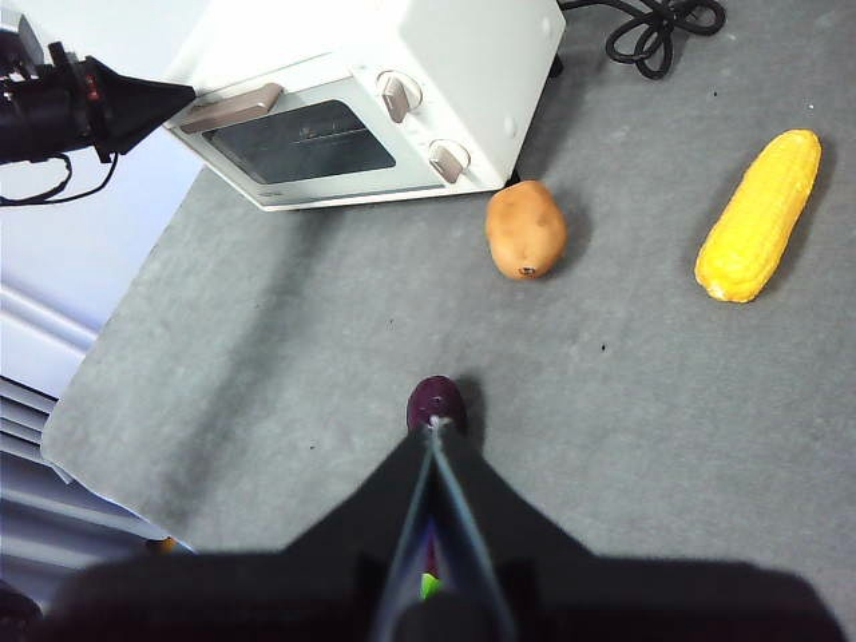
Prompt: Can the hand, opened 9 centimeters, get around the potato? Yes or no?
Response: yes

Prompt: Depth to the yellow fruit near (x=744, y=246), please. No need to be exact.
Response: 38 centimeters

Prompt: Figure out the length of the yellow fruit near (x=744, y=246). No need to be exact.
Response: 13 centimeters

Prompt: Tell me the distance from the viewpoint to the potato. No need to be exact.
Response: 46 centimeters

